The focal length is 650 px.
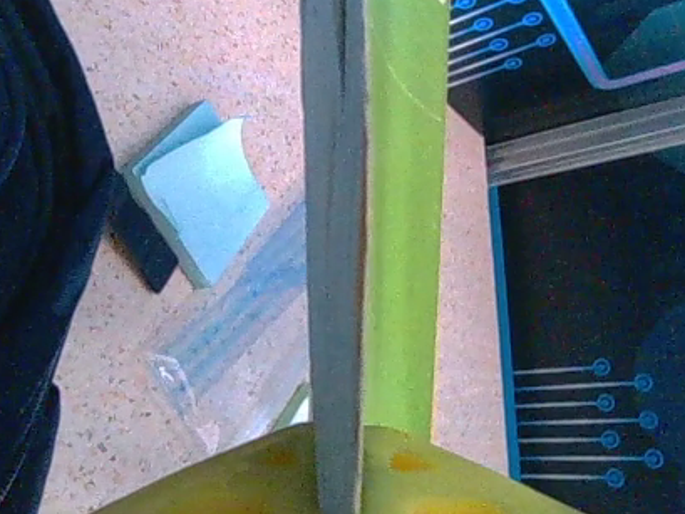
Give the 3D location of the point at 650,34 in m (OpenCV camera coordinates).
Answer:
(0.282, -0.204, 0.588)

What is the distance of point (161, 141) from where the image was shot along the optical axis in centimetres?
33.3

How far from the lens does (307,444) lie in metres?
0.08

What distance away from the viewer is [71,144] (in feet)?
0.77

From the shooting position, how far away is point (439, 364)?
22.92 inches

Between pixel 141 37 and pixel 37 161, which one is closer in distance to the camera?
pixel 37 161

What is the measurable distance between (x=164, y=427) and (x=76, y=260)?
134 mm

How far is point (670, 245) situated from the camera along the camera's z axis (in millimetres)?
690

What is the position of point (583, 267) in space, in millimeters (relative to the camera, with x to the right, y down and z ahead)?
(271, 11, 736)

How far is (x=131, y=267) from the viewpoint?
0.32 meters

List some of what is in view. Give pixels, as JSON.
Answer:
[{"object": "clear pouch", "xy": [240, 328]}]

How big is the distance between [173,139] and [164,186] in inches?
1.20

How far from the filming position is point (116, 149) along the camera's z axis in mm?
320

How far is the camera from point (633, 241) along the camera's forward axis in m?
0.71

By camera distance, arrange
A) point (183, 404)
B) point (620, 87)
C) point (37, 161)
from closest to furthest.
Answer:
point (37, 161)
point (183, 404)
point (620, 87)

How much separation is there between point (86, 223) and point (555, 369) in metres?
0.61

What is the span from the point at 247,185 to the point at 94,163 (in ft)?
0.49

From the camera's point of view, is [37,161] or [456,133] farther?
[456,133]
